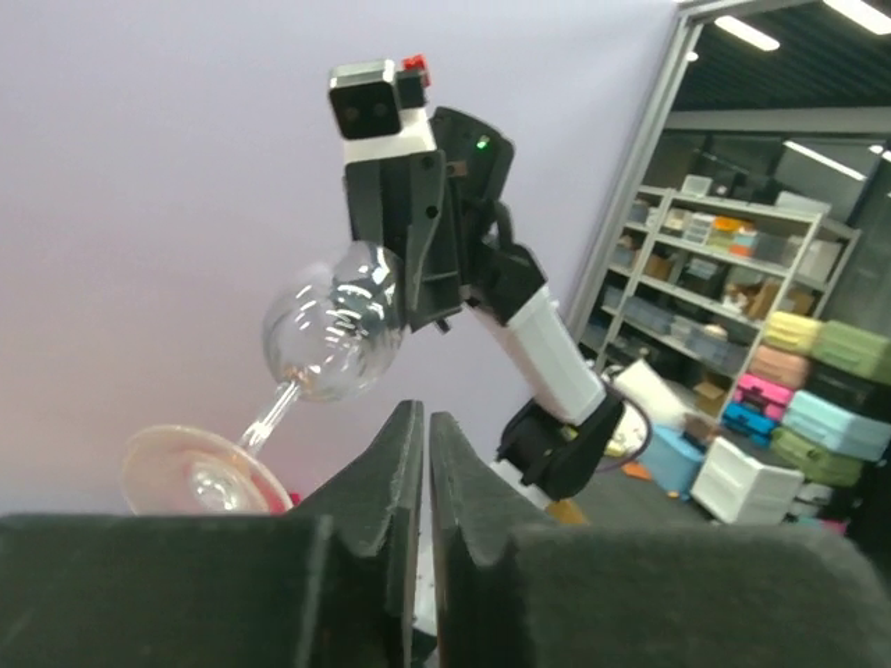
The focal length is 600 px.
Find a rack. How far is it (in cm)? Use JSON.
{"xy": [777, 221], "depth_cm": 393.7}
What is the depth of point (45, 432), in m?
0.788
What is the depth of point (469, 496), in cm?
8.7
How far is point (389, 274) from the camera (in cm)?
32.3
